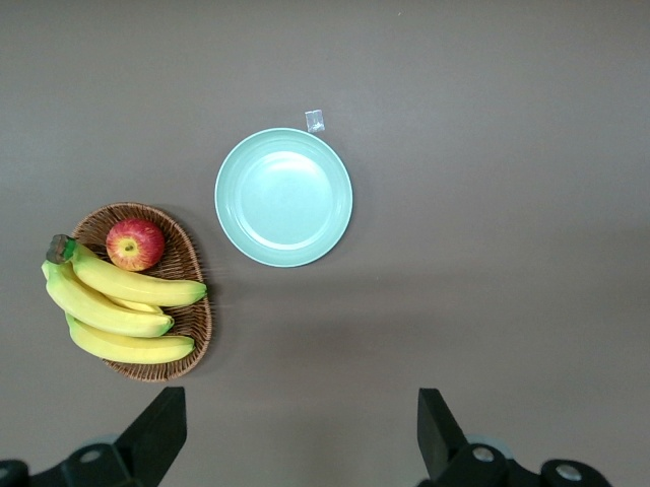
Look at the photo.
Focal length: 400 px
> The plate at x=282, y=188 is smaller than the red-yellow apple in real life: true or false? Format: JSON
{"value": "false"}
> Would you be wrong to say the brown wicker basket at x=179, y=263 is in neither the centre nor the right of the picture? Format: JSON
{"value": "no"}
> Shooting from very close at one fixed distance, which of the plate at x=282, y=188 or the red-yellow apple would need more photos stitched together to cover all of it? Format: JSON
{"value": "the plate"}
